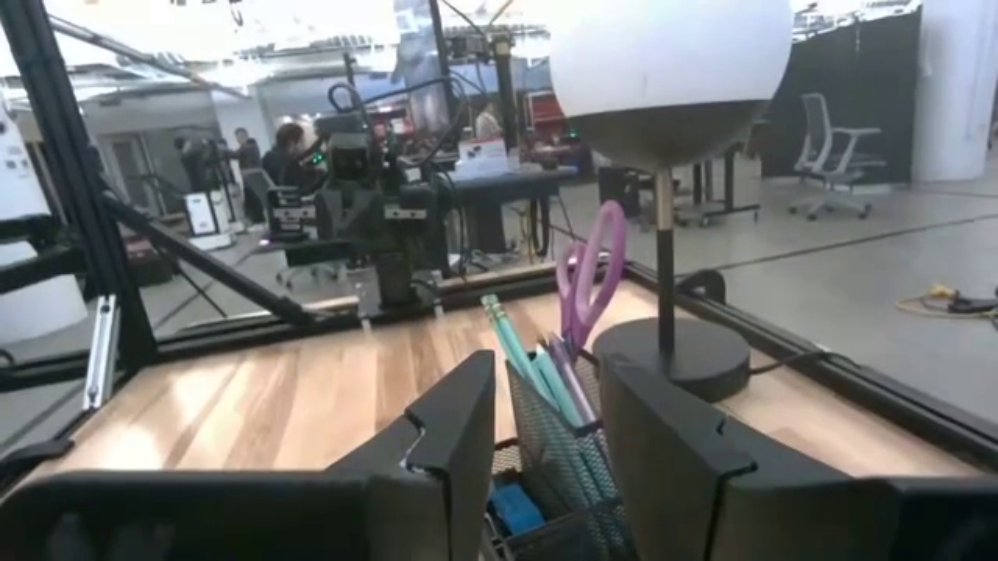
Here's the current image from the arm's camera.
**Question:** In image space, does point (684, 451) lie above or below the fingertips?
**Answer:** below

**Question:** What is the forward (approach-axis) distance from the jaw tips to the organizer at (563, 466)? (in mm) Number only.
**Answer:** 139

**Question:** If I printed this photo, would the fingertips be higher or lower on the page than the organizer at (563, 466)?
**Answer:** higher

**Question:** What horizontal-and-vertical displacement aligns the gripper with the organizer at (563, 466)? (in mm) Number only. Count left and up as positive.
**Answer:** (-26, -145)

